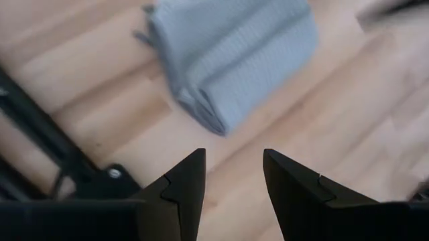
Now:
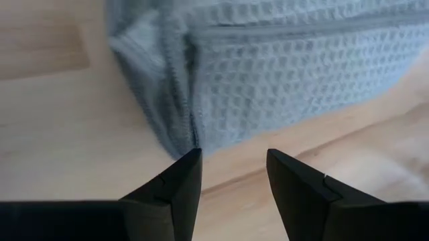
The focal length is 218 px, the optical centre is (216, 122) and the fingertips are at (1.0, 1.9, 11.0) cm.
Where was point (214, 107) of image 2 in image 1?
[223, 106]
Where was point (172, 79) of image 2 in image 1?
[200, 103]
